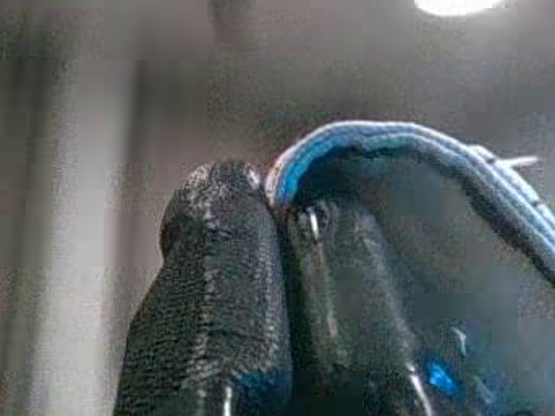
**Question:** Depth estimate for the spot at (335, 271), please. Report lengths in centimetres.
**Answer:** 7.2 centimetres

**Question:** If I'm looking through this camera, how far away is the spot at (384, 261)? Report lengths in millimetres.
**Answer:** 74 millimetres

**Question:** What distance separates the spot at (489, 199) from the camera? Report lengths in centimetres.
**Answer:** 9.8 centimetres

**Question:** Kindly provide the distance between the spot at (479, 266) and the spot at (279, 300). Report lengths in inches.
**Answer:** 1.6 inches

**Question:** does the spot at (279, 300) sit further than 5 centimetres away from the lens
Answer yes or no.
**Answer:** yes

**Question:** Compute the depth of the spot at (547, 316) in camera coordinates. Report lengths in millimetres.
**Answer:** 93 millimetres

